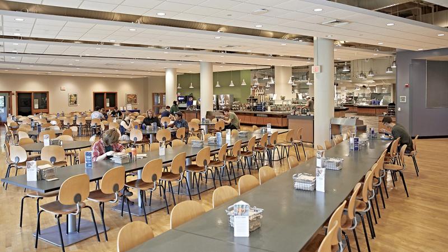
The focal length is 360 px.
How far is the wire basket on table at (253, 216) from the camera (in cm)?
264.3
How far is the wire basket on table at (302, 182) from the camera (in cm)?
365.4
